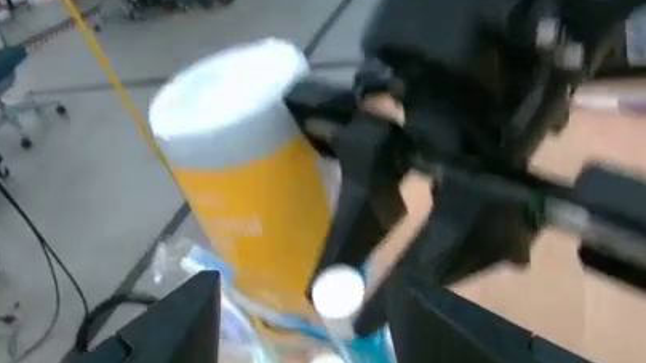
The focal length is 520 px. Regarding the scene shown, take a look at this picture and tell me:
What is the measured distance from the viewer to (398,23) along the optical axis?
0.655 ft

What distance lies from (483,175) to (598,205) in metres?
0.04

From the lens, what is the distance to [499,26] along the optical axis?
0.596 ft

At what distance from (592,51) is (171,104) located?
0.22 meters

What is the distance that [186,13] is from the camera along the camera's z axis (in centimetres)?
418.9

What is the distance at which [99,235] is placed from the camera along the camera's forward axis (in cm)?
208.7

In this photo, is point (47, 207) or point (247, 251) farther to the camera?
point (47, 207)

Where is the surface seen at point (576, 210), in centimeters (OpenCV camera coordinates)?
(8.9, 1.1, 19.7)

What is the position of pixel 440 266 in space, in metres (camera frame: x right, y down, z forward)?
(0.045, 0.033, 0.208)

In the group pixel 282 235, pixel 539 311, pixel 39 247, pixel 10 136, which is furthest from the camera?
pixel 10 136

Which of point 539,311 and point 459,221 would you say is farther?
point 539,311

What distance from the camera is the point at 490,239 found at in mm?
215

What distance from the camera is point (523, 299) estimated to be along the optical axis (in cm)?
39.4

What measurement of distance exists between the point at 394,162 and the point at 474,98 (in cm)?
4.7

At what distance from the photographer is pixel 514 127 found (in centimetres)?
21.9

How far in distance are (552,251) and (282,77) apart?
260 mm

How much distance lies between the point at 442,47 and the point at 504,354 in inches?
5.40

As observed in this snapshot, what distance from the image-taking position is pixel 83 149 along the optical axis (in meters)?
2.78

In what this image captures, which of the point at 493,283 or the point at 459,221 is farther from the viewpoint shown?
the point at 493,283

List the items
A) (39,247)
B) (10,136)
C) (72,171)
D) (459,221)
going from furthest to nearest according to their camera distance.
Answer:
1. (10,136)
2. (72,171)
3. (39,247)
4. (459,221)

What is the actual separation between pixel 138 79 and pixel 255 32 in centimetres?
84.2

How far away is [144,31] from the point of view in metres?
4.17

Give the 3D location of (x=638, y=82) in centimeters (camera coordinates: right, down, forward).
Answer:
(30.9, -9.8, 55.9)
